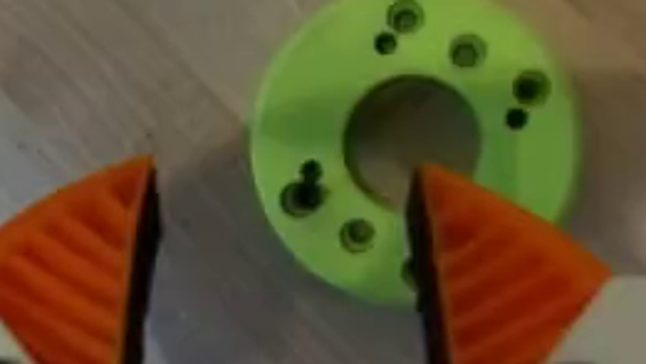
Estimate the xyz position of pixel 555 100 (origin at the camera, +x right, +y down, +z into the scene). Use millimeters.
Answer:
(61, -22, 244)

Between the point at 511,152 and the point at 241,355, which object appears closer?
the point at 511,152

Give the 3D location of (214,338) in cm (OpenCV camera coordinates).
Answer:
(-3.3, 4.7, 27.4)

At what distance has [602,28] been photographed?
26.1cm

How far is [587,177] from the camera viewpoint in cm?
26.4

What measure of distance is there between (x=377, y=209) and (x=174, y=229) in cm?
6.4

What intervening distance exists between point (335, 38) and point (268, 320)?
0.087 metres

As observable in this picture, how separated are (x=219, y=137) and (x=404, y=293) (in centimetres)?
7.2

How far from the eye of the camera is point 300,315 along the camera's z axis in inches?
10.71

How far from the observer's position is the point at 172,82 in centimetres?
27.0

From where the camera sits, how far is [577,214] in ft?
0.870

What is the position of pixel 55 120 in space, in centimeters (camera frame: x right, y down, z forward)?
(-8.2, -1.9, 27.3)

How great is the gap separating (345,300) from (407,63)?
2.90 inches

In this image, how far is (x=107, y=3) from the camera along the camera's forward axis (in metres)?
0.270

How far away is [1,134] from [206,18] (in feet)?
0.242

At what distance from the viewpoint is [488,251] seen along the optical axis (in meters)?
0.181

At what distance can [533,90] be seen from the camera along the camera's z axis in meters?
0.251

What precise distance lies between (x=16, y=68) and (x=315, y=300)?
0.116 metres

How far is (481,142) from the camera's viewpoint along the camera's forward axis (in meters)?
0.248
